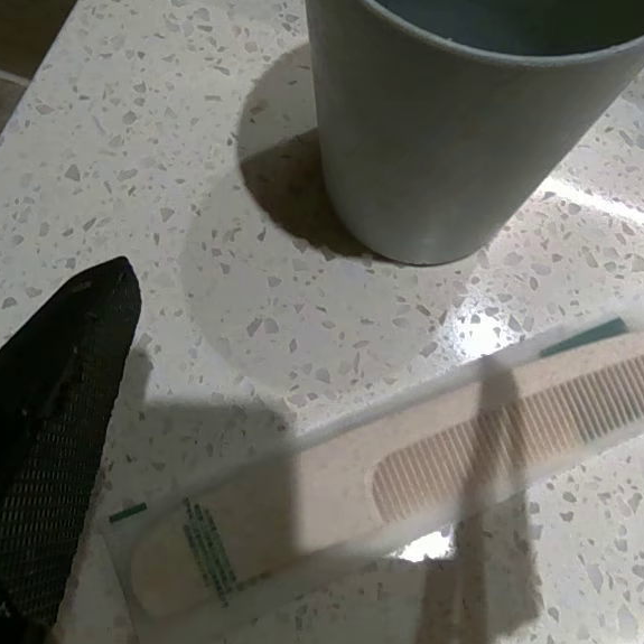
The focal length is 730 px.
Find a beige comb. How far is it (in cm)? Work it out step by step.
Location: (438, 460)
Endpoints: (383, 417), (427, 531)
Apparent size = √((427 - 383)² + (531 - 417)²) = 122 px
True size ≈ 3.3 cm
Distance = focal length · true size / apparent size = 730 · 3.3 / 122 = 19.7 cm
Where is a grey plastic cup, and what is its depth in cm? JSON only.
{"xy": [493, 15], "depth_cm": 19.6}
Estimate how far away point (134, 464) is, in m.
0.201
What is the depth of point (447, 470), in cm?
20.1
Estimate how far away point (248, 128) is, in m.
0.233
